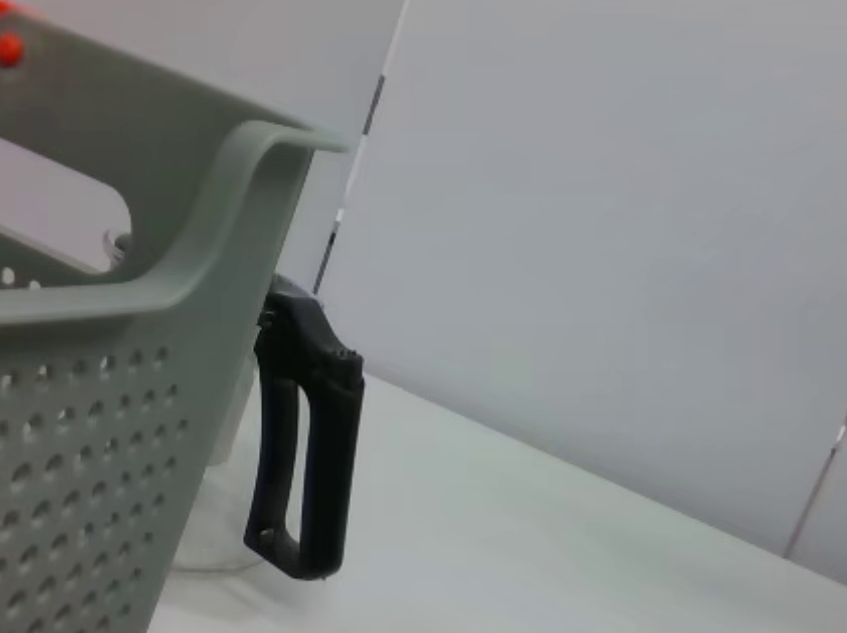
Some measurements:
* **the black handle near (302,358) z-depth:** 46.7 cm.
* **the black handle near (302,358) maximum length:** 11.0 cm.
